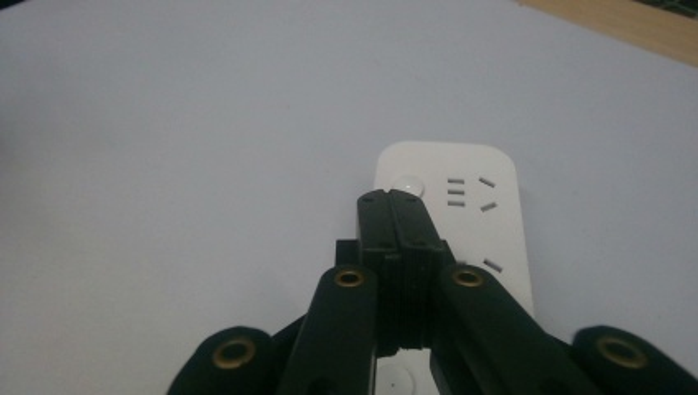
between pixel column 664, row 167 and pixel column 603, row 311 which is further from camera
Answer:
Pixel column 664, row 167 sits farther back.
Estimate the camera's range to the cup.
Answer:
I'd need a view that shows the cup, and this one doesn't.
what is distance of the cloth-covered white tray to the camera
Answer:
I don't see any cloth-covered white tray in this image.
